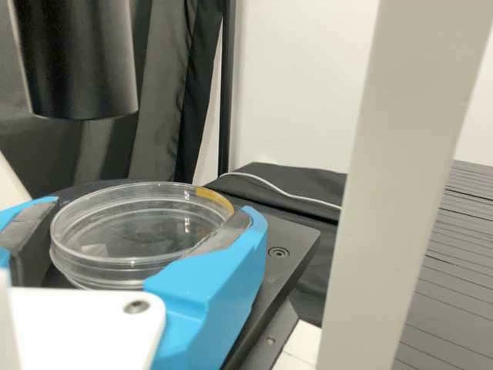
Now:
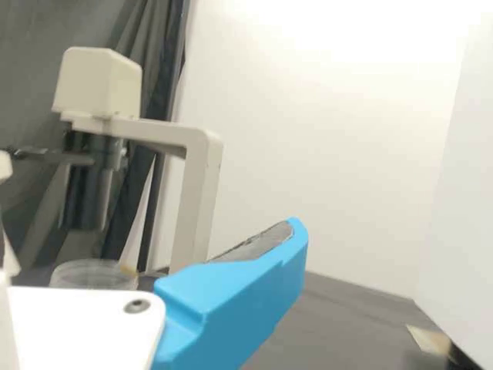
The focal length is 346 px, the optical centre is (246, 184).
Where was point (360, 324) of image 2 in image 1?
out of view
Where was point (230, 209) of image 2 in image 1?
[327, 80]
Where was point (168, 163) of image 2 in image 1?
[237, 24]
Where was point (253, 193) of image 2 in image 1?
[360, 52]
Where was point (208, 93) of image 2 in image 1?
out of view
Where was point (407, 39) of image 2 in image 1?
out of view
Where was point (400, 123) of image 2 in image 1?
out of view
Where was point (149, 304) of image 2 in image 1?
on the gripper
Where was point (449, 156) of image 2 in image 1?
out of view
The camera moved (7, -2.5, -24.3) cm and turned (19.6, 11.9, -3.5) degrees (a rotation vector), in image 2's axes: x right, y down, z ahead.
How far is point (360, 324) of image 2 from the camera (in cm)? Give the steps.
In image 1: out of view, so can't triangulate
Depth ≈ 52.4 cm
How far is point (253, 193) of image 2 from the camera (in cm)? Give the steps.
In image 1: (360, 52)
Lens distortion: small
Corrected for the turn = (360, 52) rotated by (-19.6, -11.9, 3.5) degrees = (283, 184)
Parallax in x = 283 - 253 = 30 px
Pixels from centre = 283 - 246 = 37 px
Depth = (focal length * move right - pixels from centre * move ahead) / parallax = (346 * 7 - 37 * (-24.3)) / 30 = (2422 - (-899.1)) / 30 = 3321.1 / 30 = 110.7 cm
